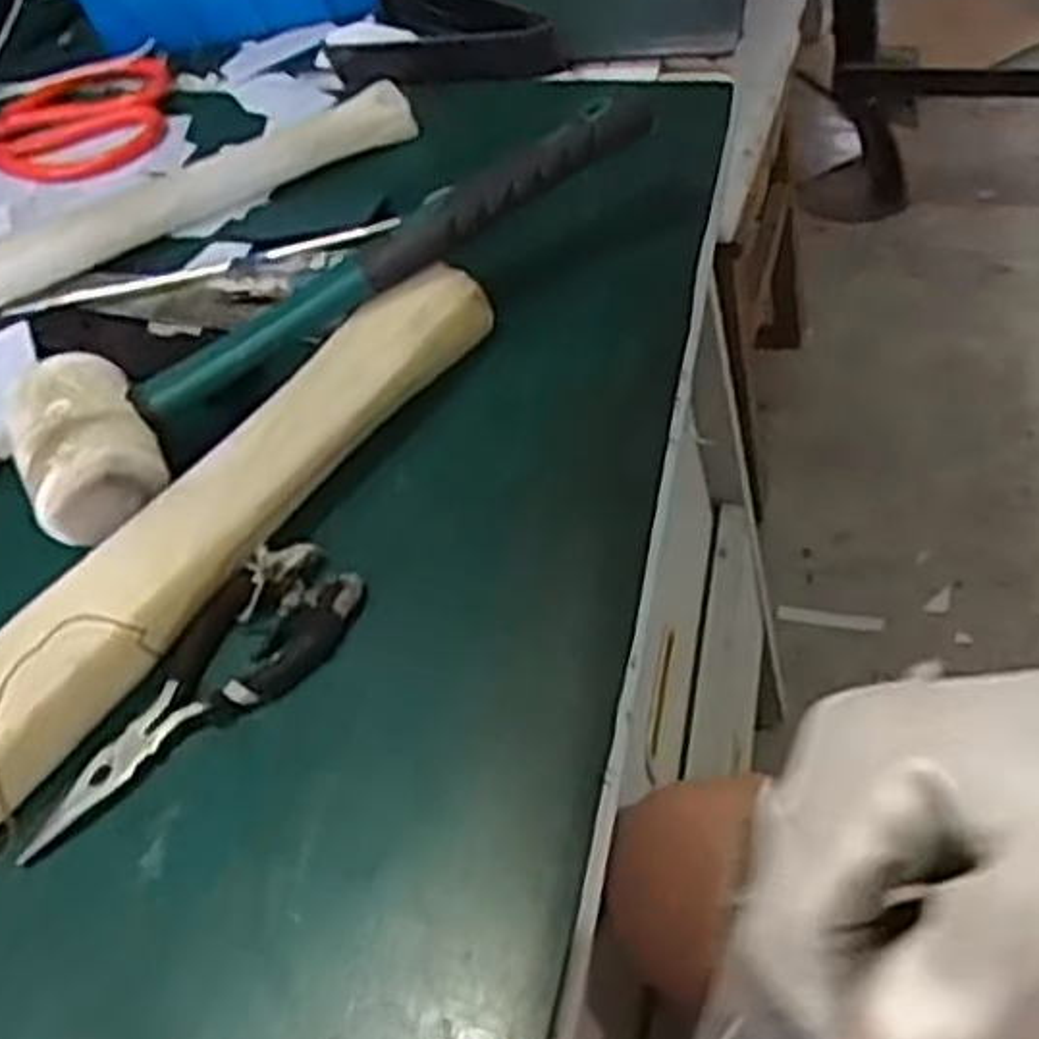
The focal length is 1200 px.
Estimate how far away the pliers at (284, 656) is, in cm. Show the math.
Edge pixels: (298, 542), (31, 864)
Real span across the view ≈ 14.1 cm
Span in the image = √((298 − 31)² + (864 − 542)²) = 418 px
Depth = focal length × real span / span in the image = 1200 × 14.1 / 418 = 40.5 cm
